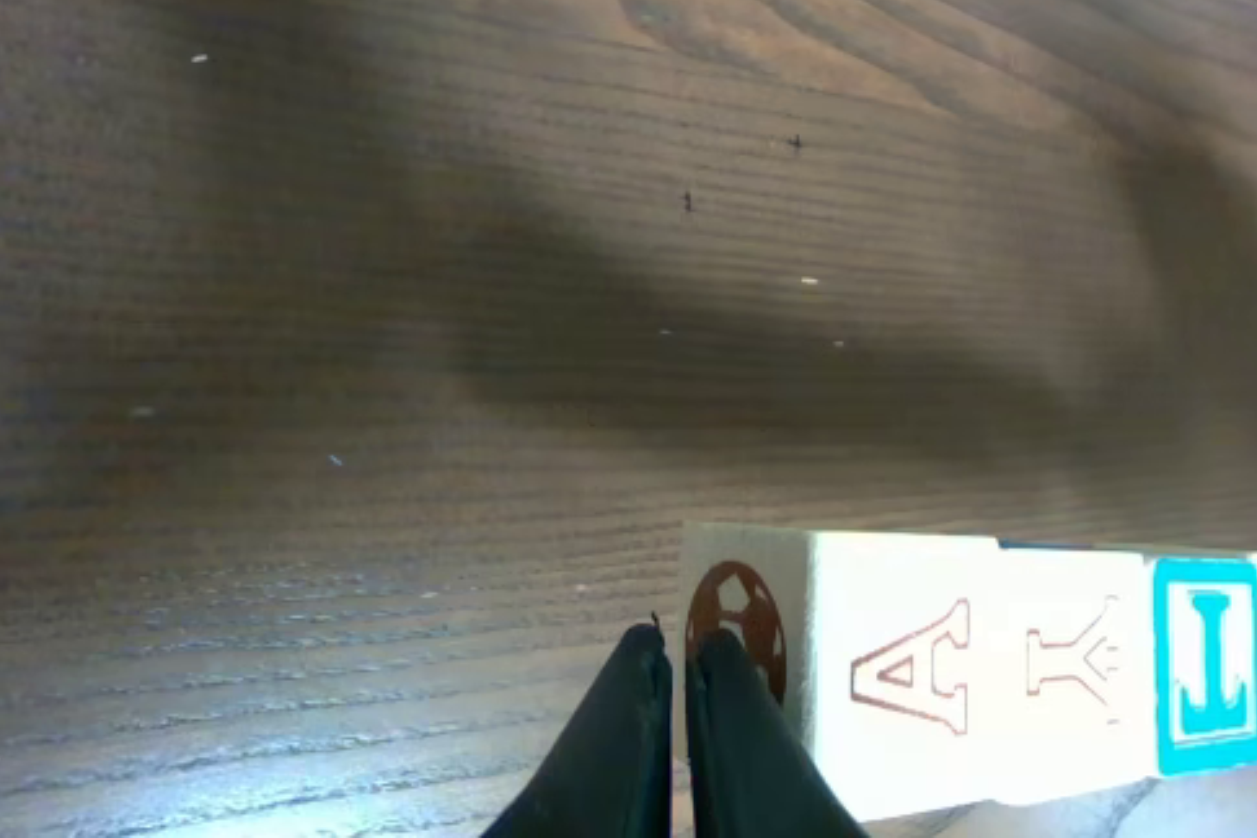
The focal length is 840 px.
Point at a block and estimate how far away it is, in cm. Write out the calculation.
Position in the image: (1209, 655)
Opposite edges: (1205, 560), (1212, 770)
Apparent size = sqrt((1212 - 1205)^2 + (770 - 560)^2) = 210 px
Physical size: about 3.0 cm
Distance = focal length * physical size / apparent size = 840 * 3.0 / 210 = 12.0 cm
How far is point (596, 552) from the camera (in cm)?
17.8
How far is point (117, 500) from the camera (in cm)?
13.7
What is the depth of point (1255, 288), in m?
0.330
